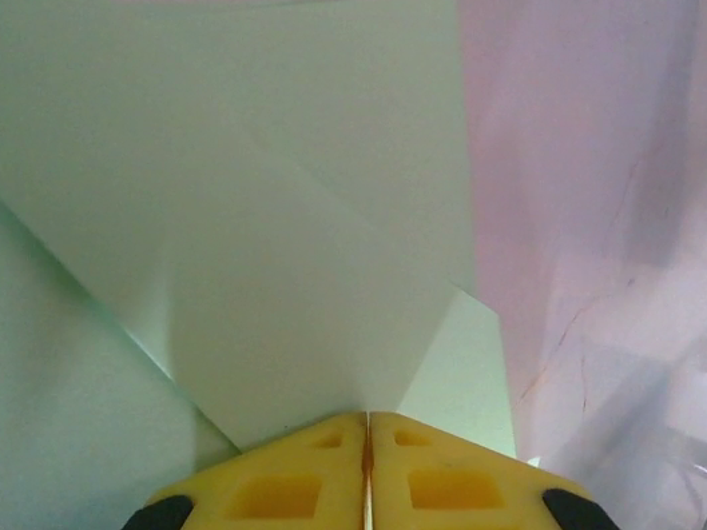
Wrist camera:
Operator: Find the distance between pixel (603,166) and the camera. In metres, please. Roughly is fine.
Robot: 0.15
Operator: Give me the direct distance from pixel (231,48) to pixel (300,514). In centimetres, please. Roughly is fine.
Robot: 6
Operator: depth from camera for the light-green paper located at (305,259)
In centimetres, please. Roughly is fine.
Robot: 8
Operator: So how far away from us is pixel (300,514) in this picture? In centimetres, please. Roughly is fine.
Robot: 7
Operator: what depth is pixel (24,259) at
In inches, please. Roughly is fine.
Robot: 2
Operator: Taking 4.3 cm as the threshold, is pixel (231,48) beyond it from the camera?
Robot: Yes
